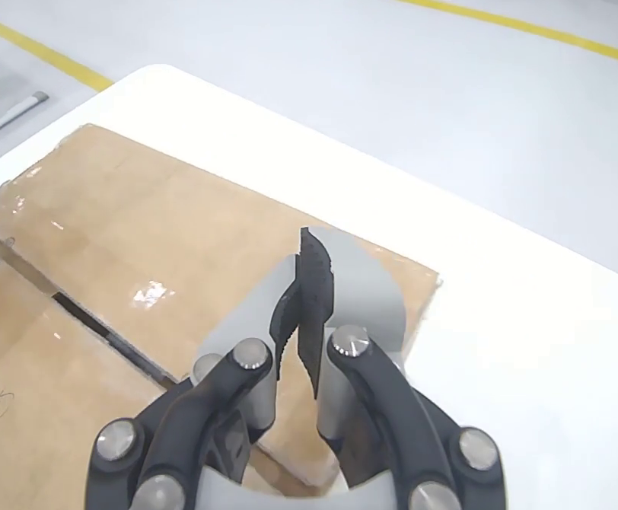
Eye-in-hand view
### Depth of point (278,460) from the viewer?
14.4 centimeters

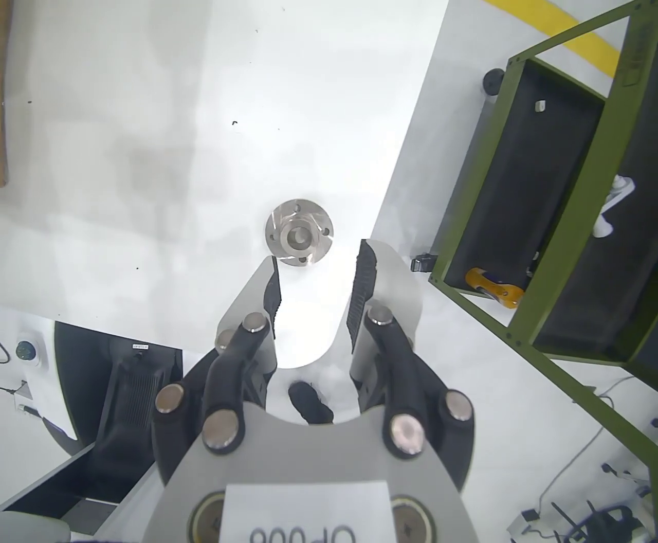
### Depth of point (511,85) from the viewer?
58.7 centimeters

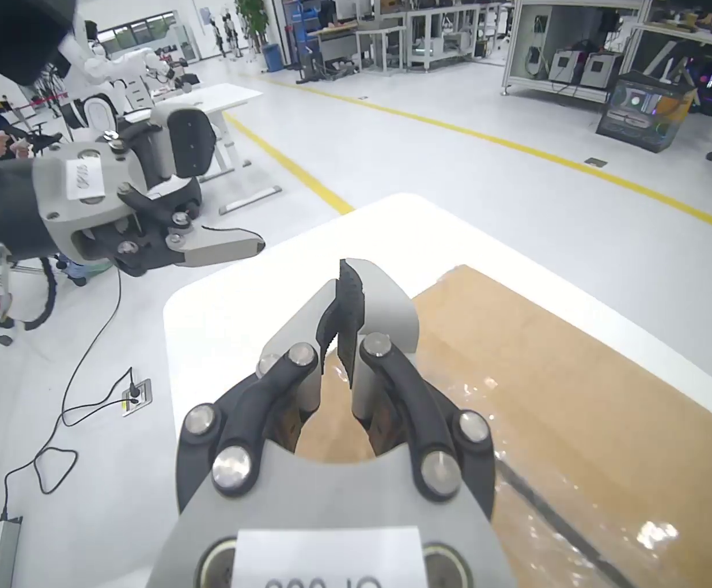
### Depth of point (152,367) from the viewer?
110.8 centimeters

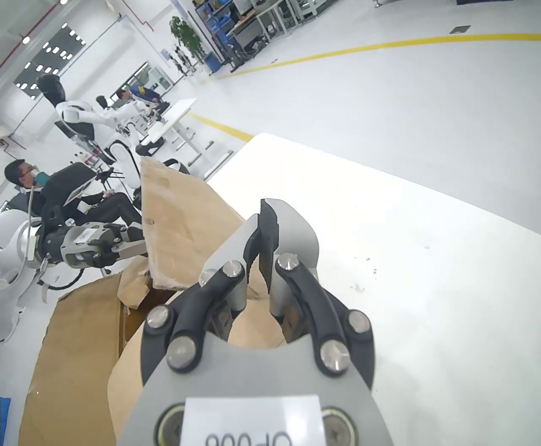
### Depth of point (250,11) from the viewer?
408.1 centimeters

